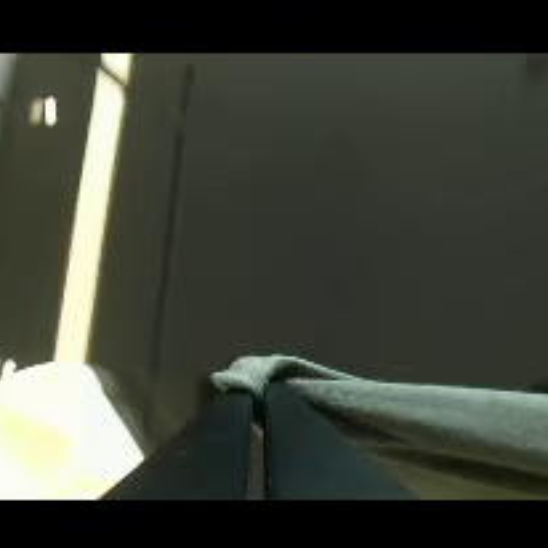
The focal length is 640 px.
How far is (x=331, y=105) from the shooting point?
0.50m

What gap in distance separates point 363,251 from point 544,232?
118mm

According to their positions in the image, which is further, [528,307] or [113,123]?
[113,123]

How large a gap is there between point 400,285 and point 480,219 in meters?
0.07

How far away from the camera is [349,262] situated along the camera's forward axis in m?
0.46

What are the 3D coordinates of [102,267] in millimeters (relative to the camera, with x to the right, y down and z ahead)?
(-152, -6, 563)

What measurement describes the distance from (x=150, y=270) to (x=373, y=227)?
19.5 centimetres

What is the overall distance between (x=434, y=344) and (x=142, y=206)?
0.28 metres

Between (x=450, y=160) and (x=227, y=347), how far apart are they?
21.1 centimetres

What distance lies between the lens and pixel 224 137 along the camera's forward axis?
535 millimetres

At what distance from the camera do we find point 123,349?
53.2 cm

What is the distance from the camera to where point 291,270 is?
481 mm

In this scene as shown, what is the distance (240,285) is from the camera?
1.630 ft

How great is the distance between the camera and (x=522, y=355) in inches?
15.63

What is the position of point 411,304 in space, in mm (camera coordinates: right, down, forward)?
(92, 21, 435)

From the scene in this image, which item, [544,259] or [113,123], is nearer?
[544,259]

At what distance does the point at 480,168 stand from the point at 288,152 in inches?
5.76

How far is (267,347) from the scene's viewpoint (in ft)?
1.55

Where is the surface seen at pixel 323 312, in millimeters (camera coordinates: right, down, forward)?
(35, 28, 461)

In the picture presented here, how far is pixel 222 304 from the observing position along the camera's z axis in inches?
19.70
